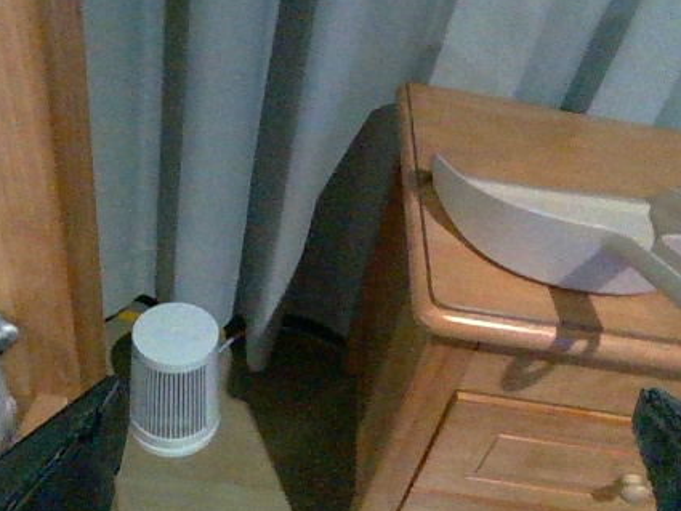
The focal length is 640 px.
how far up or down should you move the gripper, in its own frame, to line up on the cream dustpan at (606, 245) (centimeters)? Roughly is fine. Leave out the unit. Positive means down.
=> 13
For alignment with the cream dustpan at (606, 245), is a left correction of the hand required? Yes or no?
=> no
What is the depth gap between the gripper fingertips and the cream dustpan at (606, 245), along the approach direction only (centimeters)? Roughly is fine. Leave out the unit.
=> 31
